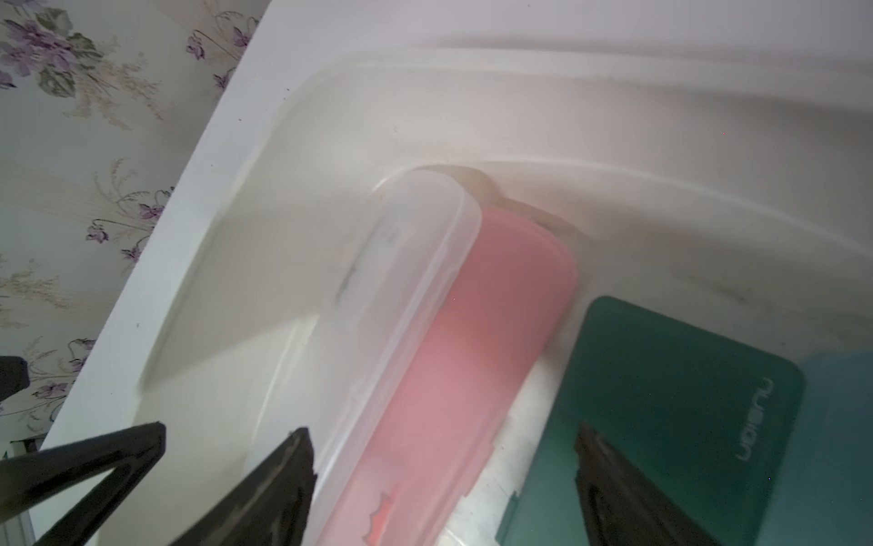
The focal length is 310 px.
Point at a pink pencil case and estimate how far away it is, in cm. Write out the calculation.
Position in the image: (471, 331)
Opposite edges: (407, 372), (503, 419)
Span in pixels = √((503 − 407)² + (419 − 372)²) = 107 px
Real span ≈ 5.9 cm
Distance = focal length × real span / span in pixels = 310 × 5.9 / 107 = 17.1 cm
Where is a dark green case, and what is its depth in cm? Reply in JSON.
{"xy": [661, 401], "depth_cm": 11.6}
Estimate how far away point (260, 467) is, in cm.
8.1
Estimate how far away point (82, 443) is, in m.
0.10
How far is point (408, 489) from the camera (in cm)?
16.8
